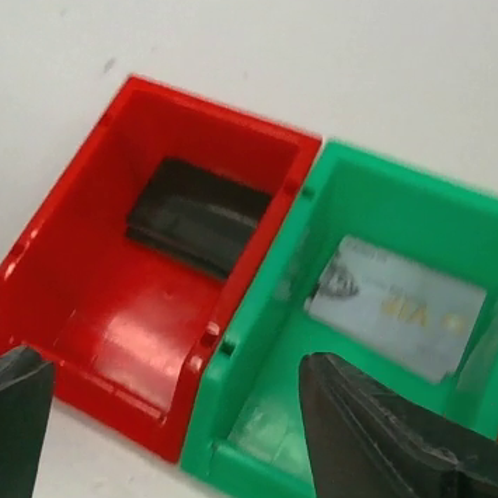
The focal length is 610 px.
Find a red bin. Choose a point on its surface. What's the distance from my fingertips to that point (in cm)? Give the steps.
Where the fingertips would meet: pixel (173, 365), depth ≈ 14.9 cm
Red bin: pixel (119, 307), depth ≈ 37.5 cm
Ahead = object depth - fingertip depth = 37.5 - 14.9 = 22.6 cm
Right of the fingertips ≈ -3.7 cm
Down from the fingertips ≈ -0.8 cm
Straight-line distance = sqrt(ahead^2 + right^2 + down^2) = sqrt(22.6^2 + (-3.7)^2 + (-0.8)^2) = 22.9 cm
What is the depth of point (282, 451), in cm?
32.4
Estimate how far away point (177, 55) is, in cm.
44.9
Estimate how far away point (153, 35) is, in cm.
46.0
